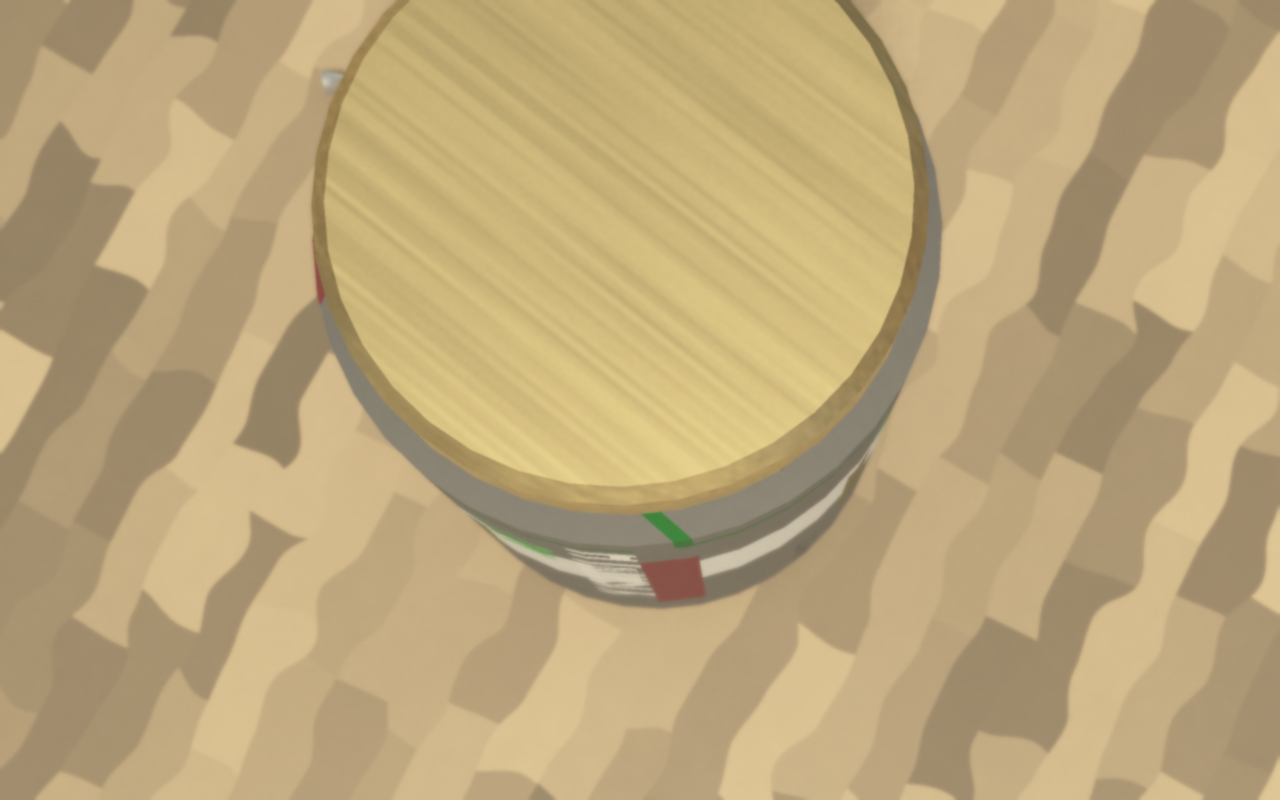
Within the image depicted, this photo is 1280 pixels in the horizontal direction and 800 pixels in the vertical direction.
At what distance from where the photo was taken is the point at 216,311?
42.0cm

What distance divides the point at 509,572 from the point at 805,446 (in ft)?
0.499

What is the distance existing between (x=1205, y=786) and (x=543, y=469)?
0.621ft

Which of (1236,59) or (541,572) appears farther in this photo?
(1236,59)

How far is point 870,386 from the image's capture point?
277 mm

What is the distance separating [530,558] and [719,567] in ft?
0.108

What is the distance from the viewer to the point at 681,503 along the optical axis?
0.266m

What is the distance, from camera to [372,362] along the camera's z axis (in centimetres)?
26.3

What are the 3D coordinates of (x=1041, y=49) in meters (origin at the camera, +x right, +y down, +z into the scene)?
(0.077, -0.068, 0.421)

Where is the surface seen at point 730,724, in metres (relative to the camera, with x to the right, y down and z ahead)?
(0.017, 0.060, 0.403)

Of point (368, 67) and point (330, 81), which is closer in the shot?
point (368, 67)

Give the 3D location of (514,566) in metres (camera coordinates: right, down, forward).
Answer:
(-0.024, 0.031, 0.409)

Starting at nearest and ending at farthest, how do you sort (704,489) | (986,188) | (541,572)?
1. (704,489)
2. (541,572)
3. (986,188)

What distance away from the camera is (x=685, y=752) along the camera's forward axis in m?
0.402

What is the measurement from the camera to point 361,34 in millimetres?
427

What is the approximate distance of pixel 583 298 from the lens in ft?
0.864

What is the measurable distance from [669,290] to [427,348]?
0.030 metres

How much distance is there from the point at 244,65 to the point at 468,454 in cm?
18.9

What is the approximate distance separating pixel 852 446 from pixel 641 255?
0.039m

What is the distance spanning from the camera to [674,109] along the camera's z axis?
26.6 cm

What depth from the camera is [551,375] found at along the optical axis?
0.859 ft

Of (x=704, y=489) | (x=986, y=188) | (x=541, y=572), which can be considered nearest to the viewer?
(x=704, y=489)
